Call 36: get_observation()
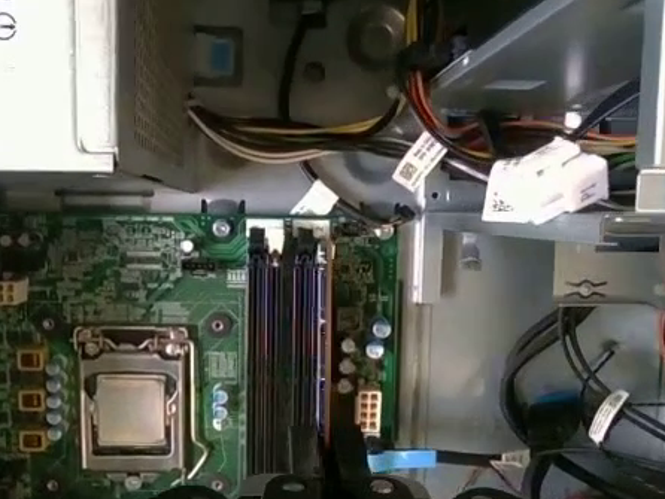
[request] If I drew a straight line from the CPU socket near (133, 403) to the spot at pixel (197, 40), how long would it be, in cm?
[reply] 16.3 cm
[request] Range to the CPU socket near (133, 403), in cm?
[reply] 25.0 cm
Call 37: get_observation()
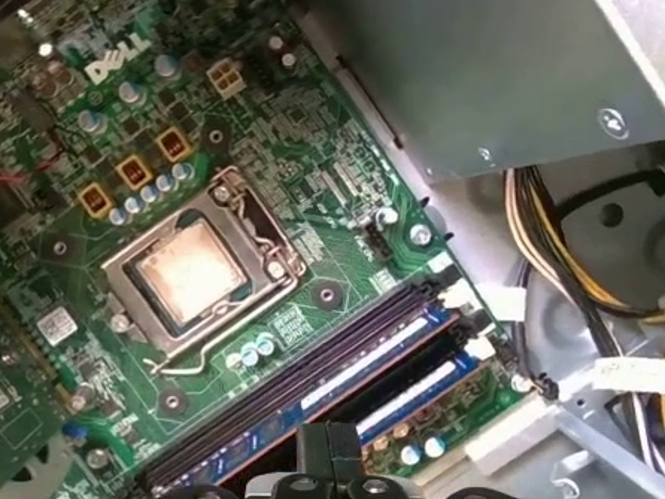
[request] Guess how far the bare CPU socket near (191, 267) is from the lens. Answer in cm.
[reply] 22.1 cm
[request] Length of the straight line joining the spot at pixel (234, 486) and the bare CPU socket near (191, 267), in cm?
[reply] 8.1 cm
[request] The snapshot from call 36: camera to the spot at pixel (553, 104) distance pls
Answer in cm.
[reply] 25.3 cm
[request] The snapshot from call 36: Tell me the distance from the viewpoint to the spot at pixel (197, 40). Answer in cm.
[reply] 25.9 cm
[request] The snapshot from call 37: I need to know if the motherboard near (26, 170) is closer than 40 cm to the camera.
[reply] yes
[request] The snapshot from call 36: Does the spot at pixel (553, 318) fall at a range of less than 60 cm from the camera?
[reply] yes
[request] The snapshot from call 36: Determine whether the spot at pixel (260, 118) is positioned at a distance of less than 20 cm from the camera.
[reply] no
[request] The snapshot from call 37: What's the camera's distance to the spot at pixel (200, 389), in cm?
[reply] 23.0 cm
